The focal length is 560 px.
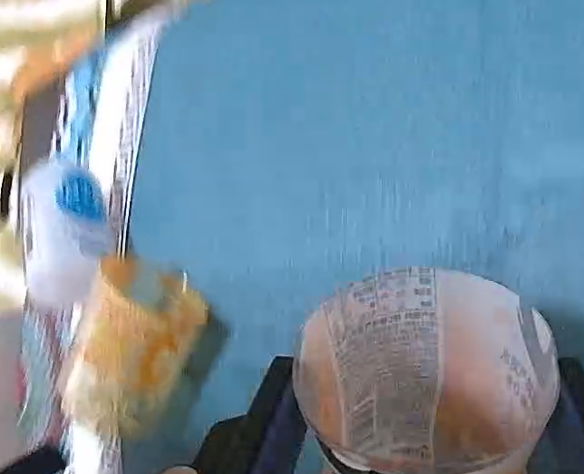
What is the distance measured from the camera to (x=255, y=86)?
11.84 inches

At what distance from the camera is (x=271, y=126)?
287 millimetres

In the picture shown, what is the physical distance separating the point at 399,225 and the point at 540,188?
0.061 metres

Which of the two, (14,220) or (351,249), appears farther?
(14,220)

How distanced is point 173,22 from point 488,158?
25.7 cm

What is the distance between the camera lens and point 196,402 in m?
0.287

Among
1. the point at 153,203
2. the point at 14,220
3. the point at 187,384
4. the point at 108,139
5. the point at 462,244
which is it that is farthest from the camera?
the point at 14,220

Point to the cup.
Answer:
[426,435]

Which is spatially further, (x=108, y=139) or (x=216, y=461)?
(x=108, y=139)

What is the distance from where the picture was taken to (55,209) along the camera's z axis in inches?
12.47

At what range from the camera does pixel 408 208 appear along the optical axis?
22.9cm

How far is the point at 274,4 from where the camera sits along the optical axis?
30.7 centimetres

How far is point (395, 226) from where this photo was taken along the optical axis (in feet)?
0.757

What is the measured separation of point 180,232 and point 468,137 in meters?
0.171

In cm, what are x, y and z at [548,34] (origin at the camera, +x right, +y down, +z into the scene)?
(10.2, -8.5, 20.2)

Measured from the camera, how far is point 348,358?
0.121 m

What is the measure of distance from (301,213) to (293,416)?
0.160 metres

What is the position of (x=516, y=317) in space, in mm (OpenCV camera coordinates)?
(49, 18, 116)
